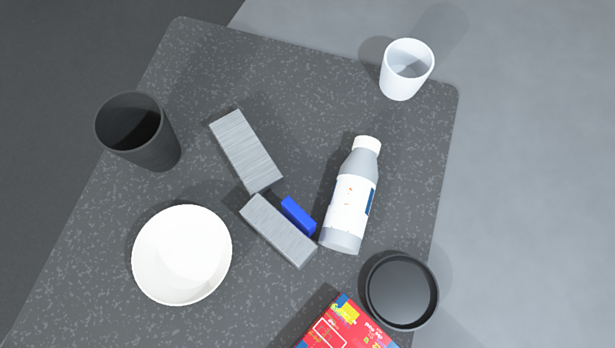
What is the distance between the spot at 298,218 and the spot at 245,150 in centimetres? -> 10.4
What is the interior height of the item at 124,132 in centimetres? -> 8.1
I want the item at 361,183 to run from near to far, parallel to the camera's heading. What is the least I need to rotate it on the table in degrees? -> 16
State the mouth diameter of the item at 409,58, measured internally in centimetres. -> 5.1
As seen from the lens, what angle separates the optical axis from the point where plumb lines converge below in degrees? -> 19
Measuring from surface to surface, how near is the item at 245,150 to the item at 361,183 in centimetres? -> 5.6
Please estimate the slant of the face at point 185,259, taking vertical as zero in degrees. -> 90
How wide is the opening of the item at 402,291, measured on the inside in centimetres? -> 7.0
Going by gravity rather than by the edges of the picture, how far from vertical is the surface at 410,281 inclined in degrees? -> 90
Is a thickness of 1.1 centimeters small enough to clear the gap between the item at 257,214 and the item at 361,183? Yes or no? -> no
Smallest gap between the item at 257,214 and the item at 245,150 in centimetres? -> 0.6
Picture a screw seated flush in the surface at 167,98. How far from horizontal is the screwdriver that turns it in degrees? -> 90
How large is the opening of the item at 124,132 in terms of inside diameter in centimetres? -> 6.2
